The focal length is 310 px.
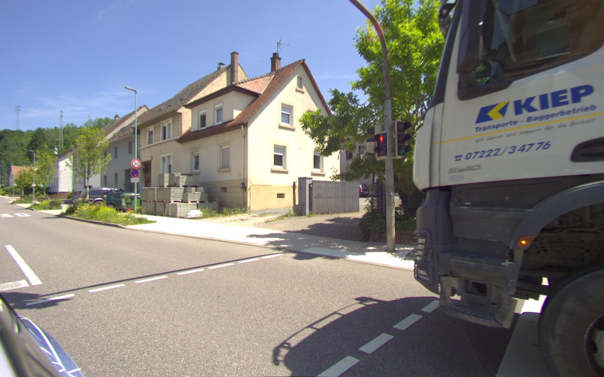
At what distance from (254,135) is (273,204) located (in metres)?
4.18

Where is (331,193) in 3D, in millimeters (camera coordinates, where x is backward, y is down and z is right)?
(-15786, 281, 1710)

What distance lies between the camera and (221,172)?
1963cm

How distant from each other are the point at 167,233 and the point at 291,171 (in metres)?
10.2

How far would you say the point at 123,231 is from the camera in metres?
12.8

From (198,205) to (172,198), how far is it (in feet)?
5.12

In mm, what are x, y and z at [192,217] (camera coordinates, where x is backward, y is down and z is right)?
(-16182, 1531, -5372)

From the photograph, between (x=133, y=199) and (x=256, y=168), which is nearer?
(x=256, y=168)

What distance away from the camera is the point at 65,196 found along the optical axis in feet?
172

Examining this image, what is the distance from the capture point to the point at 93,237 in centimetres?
1083

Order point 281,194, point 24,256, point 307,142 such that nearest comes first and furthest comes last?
1. point 24,256
2. point 281,194
3. point 307,142

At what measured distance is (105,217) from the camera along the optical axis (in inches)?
612

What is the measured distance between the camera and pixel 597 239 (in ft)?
6.43

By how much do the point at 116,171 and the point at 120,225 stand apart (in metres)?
23.0

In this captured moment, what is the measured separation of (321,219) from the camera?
13729 millimetres

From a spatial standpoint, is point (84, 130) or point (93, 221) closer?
point (93, 221)

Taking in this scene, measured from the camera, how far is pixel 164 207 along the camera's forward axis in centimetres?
1864

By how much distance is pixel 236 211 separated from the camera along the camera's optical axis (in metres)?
17.5

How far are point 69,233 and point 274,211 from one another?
9.65m

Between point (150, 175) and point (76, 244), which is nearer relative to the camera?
point (76, 244)

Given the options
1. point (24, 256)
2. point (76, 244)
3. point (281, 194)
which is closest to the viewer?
point (24, 256)

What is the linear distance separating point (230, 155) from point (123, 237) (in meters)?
9.35

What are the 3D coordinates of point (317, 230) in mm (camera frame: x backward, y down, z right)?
(-11429, 1512, 741)
